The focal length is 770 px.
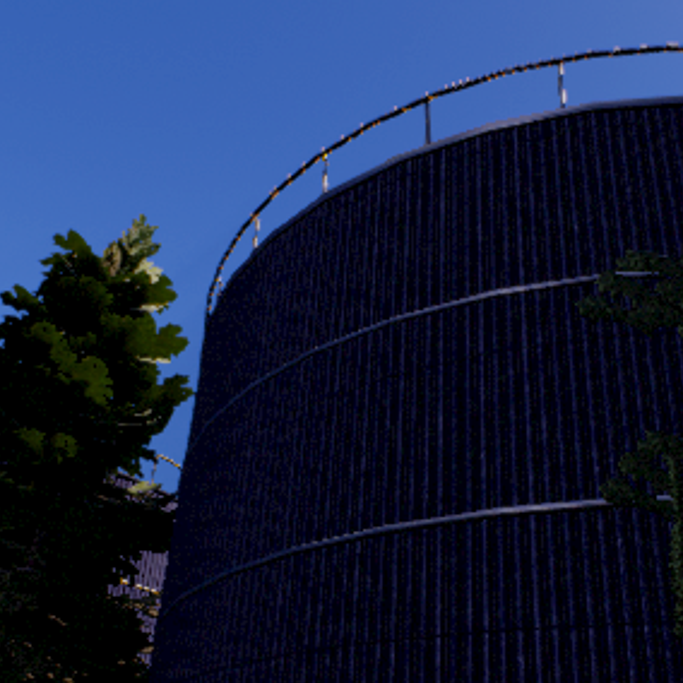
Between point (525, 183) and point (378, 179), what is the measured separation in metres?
2.56

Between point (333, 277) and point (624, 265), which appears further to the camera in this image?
point (333, 277)

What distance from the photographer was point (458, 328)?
10.2 meters

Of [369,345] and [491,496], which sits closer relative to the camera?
[491,496]

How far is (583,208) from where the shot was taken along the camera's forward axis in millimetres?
10518

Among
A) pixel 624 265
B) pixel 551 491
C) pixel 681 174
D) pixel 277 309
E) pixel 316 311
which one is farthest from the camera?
pixel 277 309

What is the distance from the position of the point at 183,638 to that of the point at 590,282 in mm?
7677

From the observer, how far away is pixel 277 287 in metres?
13.3

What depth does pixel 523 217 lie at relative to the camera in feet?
35.4

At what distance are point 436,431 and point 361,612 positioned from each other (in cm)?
239

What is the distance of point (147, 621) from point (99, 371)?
9.36m

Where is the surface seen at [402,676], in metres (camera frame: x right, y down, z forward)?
(0.66, 3.65, 7.89)

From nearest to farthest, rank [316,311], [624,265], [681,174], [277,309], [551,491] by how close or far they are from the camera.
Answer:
[551,491]
[624,265]
[681,174]
[316,311]
[277,309]

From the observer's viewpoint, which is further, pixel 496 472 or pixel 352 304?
pixel 352 304

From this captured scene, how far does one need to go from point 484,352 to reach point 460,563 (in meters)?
2.81

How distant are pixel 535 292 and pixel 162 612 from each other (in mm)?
8174

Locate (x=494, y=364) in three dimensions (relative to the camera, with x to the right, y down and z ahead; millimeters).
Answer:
(1932, 302, 9595)

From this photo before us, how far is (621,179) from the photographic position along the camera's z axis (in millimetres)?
10626

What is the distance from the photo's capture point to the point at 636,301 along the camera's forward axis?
370 inches

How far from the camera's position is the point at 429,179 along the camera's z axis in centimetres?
1204

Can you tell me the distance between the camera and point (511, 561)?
803 cm

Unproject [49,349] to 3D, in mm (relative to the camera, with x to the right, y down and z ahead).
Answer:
(-5846, 303, 16683)

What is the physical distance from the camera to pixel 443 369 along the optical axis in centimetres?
995
